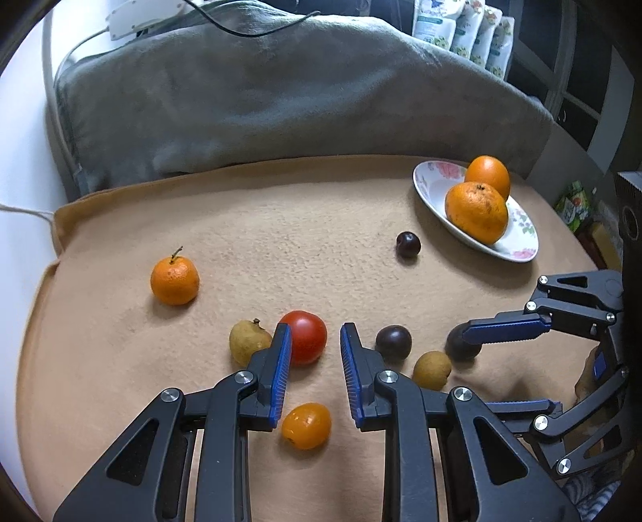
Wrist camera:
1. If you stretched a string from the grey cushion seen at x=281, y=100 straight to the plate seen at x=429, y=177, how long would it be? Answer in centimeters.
19.3 centimeters.
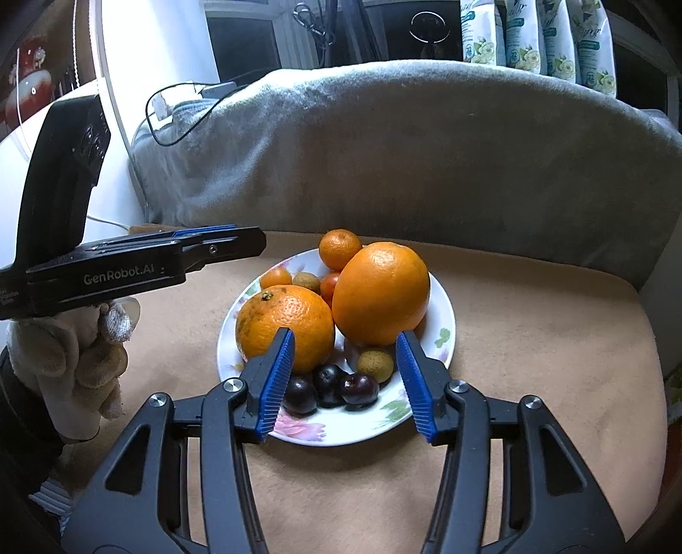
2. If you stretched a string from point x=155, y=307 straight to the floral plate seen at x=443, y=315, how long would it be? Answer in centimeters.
32.7 centimeters.
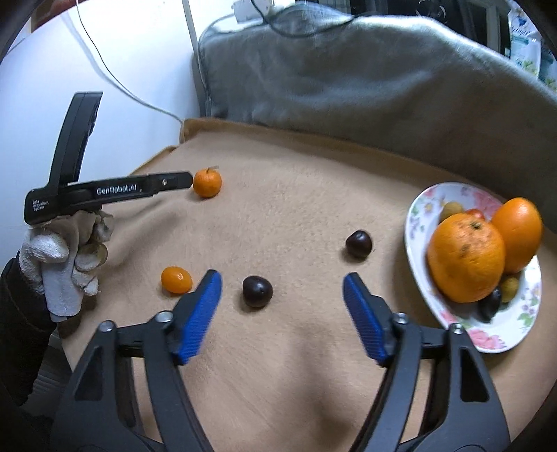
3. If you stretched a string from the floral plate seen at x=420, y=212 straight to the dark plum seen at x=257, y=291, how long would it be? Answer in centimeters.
15.5 centimeters.
